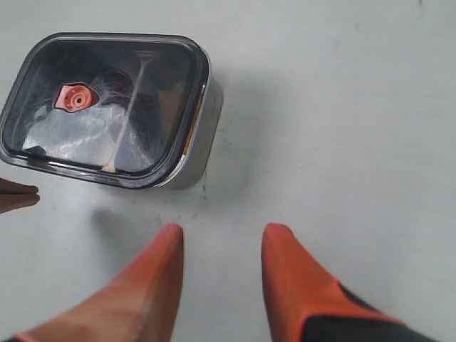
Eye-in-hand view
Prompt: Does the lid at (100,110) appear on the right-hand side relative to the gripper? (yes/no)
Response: No

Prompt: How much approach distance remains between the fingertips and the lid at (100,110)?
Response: 8.5 in or so.

